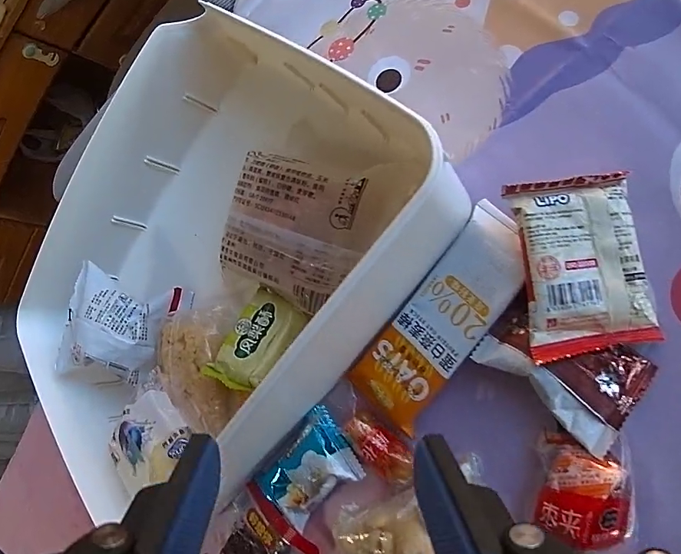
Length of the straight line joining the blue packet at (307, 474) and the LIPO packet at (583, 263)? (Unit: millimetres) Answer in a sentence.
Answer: The distance separating the blue packet at (307, 474) and the LIPO packet at (583, 263) is roughly 184 mm.
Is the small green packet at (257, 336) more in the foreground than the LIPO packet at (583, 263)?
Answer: No.
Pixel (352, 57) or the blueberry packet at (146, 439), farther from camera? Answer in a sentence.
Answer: As for pixel (352, 57) and the blueberry packet at (146, 439), the farther away is pixel (352, 57).
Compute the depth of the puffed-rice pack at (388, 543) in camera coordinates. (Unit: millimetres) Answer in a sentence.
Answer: The depth of the puffed-rice pack at (388, 543) is 208 mm.
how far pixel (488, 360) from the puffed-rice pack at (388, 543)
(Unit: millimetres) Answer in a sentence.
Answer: The straight-line distance between pixel (488, 360) and the puffed-rice pack at (388, 543) is 105 mm.
